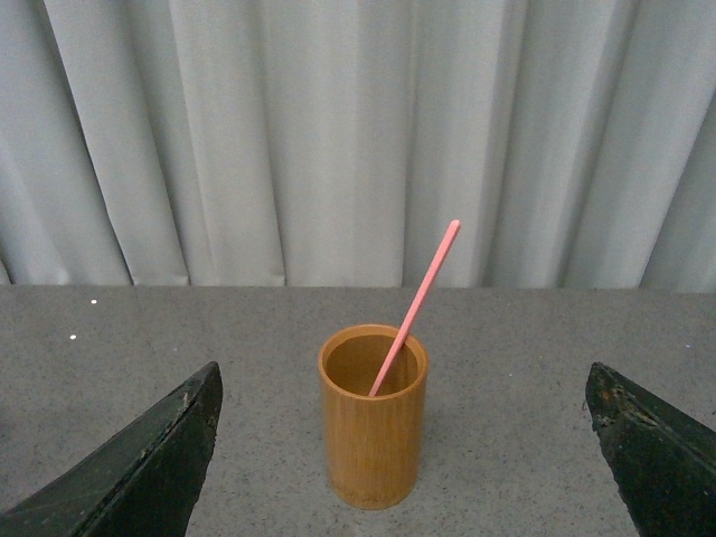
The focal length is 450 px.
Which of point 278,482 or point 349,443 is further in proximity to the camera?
point 278,482

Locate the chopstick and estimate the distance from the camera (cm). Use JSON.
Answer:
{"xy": [420, 295], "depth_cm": 33.4}

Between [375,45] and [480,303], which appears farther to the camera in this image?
[480,303]

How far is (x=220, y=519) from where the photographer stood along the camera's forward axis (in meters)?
0.351

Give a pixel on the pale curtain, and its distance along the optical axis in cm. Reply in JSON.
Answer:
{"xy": [225, 134], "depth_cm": 51.9}

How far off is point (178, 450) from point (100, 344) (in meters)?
0.540

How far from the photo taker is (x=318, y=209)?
1.968 ft

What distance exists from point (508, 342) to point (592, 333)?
0.111 m

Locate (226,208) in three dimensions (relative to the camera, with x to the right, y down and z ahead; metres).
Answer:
(-0.170, -0.084, 0.573)

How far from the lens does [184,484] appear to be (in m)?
0.082

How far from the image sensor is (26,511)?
0.195 ft

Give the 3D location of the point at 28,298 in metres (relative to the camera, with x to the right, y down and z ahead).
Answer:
(-0.462, 0.034, 0.617)

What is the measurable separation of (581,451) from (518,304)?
23.1cm

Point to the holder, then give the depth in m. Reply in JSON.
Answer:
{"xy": [371, 449], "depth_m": 0.317}

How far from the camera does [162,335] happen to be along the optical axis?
55.0 centimetres

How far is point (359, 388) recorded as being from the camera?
37.9 cm

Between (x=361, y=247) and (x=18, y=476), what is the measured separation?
0.430 meters

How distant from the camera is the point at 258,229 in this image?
23.40 inches

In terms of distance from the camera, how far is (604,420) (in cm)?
9.3

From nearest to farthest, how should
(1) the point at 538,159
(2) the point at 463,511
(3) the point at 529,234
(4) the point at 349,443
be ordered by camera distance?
(4) the point at 349,443 → (2) the point at 463,511 → (1) the point at 538,159 → (3) the point at 529,234
